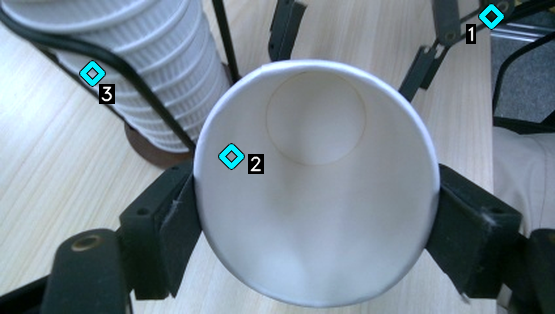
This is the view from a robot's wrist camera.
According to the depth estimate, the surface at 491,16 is 14 cm from the camera.
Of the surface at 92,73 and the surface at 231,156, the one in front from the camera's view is the surface at 231,156.
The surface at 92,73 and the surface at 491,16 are 20 cm apart.
